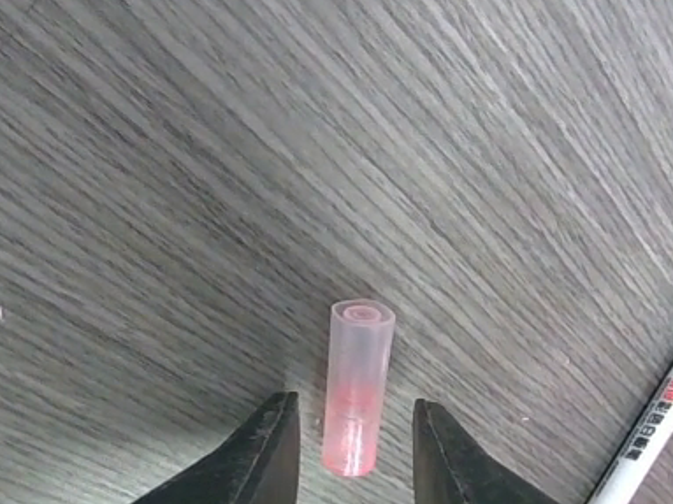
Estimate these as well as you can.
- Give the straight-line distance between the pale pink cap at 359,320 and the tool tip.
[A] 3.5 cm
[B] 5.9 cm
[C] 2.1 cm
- C
